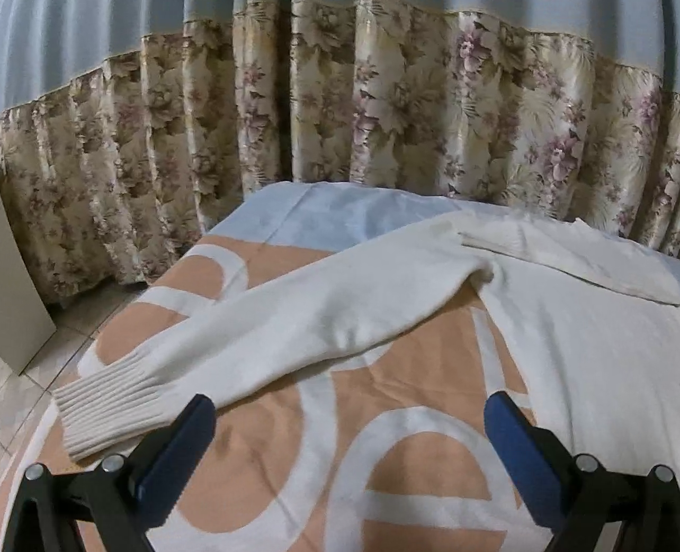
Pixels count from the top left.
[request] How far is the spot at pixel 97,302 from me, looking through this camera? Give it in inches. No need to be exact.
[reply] Approximately 46 in
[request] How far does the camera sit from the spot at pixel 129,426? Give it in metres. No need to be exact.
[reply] Approximately 0.16 m
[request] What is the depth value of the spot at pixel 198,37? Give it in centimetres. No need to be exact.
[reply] Approximately 58 cm
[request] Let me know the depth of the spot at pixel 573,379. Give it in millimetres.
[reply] Approximately 201 mm
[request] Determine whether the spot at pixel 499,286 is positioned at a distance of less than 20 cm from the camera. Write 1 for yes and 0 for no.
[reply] 0
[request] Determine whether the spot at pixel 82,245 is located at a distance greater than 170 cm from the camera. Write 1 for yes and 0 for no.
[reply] 0
